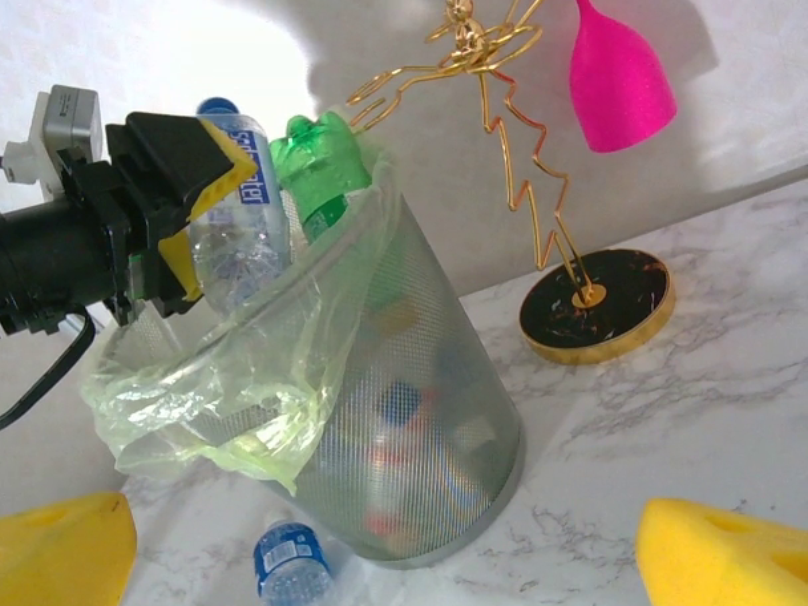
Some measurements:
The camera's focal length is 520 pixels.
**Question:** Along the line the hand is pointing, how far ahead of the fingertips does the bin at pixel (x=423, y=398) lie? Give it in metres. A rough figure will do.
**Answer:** 0.23 metres

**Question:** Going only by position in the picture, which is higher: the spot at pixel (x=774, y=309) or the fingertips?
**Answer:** The spot at pixel (x=774, y=309)

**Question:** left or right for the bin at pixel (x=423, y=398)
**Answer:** Right

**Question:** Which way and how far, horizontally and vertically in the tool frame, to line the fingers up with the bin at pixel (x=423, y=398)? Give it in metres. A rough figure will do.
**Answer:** Right 0.02 metres; down 0.12 metres

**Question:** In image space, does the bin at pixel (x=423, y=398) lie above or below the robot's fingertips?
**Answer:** Above

